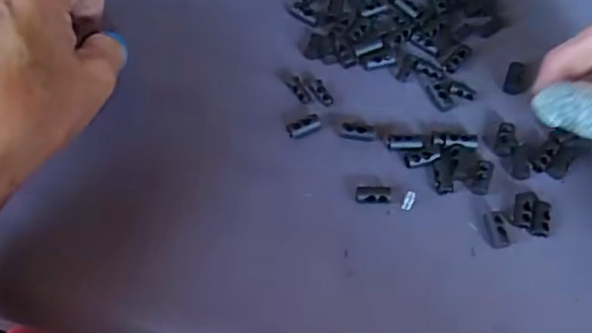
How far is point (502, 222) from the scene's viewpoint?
0.303 metres

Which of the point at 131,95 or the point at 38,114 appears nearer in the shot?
the point at 38,114

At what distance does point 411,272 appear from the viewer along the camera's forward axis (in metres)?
0.297

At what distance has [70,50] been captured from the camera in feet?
0.905

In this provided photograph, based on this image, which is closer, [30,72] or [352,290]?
[30,72]

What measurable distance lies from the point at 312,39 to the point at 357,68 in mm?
34

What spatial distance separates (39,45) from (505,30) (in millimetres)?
267

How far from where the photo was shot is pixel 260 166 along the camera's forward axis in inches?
12.44

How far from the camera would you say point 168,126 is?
1.029ft

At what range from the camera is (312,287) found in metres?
0.296

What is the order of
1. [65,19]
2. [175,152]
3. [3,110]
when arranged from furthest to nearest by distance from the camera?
1. [175,152]
2. [65,19]
3. [3,110]

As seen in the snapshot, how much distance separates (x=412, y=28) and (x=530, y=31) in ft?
0.245

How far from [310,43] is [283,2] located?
0.035 meters

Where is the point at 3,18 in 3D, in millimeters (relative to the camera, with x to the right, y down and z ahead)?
(-130, -66, 260)

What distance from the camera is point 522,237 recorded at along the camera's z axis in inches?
11.94

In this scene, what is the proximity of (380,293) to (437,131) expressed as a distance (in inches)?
3.84

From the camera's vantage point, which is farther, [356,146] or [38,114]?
[356,146]

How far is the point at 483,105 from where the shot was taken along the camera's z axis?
337 mm

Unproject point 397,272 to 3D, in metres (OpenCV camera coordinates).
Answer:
(0.051, 0.054, 0.297)

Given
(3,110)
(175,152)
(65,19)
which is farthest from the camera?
(175,152)

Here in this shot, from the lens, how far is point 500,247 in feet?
0.982

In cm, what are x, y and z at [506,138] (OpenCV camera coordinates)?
(11.7, -1.6, 32.4)

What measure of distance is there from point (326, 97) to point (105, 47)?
123 mm
